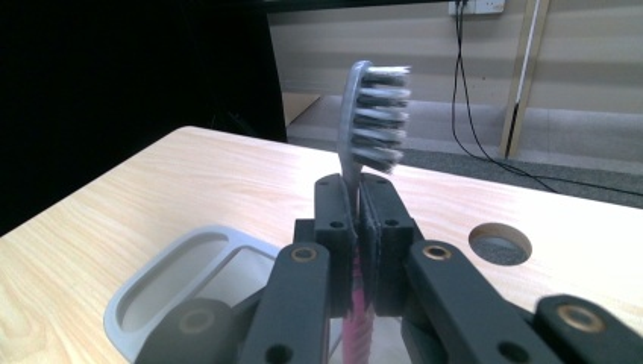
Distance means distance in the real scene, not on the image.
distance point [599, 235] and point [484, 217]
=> The direct distance between point [599, 235] and point [484, 217] works out to 9.0 cm.
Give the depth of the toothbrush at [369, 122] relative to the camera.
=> From the lens, the toothbrush at [369, 122] is about 9.3 cm away.
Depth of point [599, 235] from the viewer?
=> Measured from the camera, point [599, 235] is 28.0 cm away.
